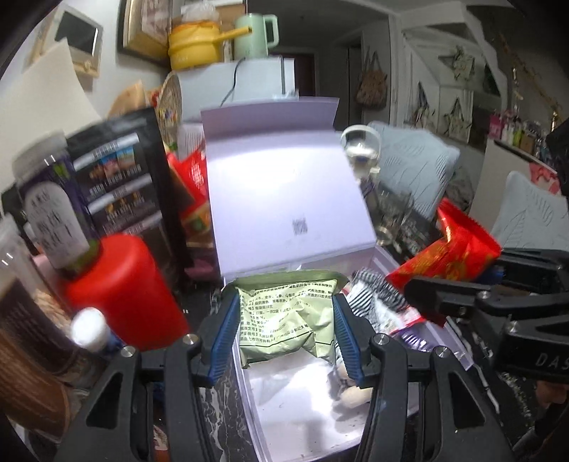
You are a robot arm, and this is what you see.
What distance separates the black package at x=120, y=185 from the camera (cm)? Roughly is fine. 19
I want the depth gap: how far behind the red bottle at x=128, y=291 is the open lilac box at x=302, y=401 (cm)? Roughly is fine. 4
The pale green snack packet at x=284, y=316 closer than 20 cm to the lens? Yes.
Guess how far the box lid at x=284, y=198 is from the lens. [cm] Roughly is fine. 30
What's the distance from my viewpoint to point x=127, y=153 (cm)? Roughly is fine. 19
